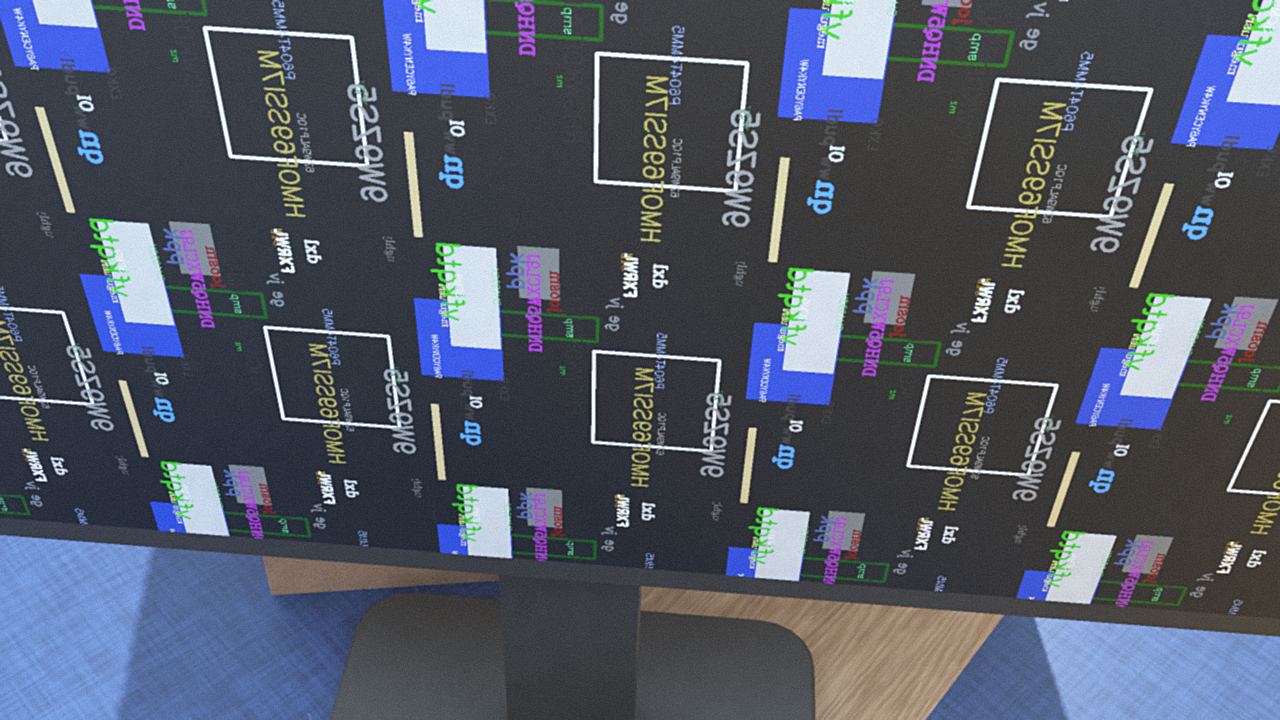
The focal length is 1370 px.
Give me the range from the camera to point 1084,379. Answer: ~43.1 cm.
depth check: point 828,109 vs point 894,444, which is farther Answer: Point 894,444.
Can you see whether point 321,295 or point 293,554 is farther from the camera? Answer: Point 293,554.
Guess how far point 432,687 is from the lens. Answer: ~63.1 cm.
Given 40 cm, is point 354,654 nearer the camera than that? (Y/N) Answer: N.
